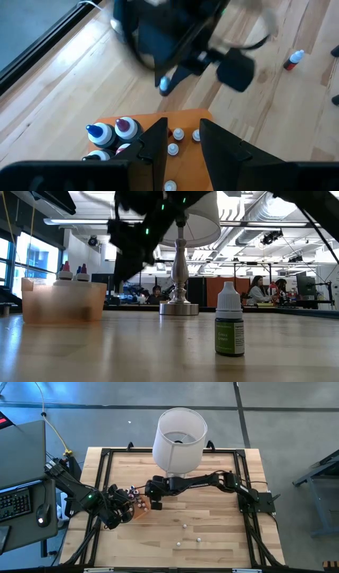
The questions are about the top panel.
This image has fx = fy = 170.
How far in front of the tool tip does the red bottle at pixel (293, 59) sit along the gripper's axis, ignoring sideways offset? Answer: 24.8 centimeters.
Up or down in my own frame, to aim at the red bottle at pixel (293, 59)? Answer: Up.
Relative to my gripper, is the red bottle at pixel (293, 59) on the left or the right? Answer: Right.
